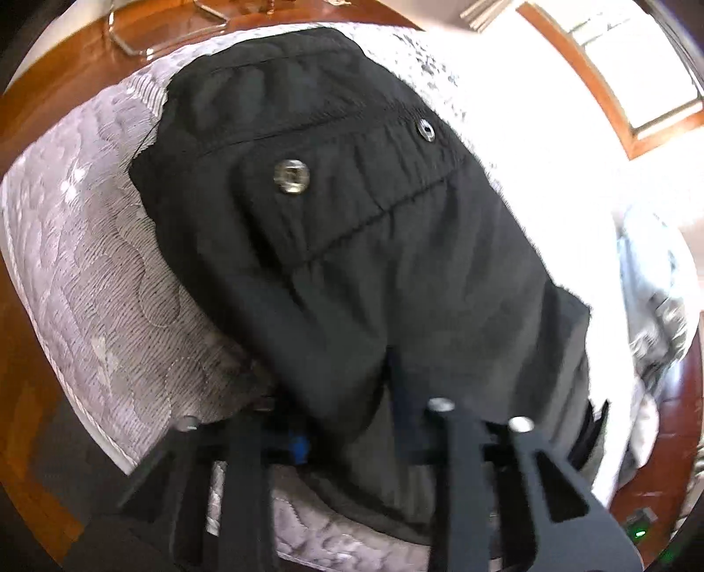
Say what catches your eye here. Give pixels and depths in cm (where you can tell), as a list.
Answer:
- black pants [352, 247]: 10.7 cm
- quilted bed [97, 282]

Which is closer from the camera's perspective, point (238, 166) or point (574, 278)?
point (238, 166)

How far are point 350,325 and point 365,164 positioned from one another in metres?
0.070

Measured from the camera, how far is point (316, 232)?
101mm

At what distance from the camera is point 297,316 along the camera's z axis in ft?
0.311

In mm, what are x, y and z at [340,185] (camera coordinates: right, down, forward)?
(-5, -43, 106)

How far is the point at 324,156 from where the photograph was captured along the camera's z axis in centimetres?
10.5

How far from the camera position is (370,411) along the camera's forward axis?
0.103 meters

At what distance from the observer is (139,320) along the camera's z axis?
0.101 metres

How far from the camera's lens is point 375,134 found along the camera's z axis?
0.117 m

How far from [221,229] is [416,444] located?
0.097m

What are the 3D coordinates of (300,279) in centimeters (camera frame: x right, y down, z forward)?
(-1.9, -0.3, 9.8)

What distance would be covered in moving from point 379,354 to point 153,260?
0.392ft

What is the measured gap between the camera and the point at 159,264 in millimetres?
111

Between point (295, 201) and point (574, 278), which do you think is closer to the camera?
point (295, 201)

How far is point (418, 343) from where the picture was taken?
11.8cm

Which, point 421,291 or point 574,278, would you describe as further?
point 574,278

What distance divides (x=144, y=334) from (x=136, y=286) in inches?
0.96
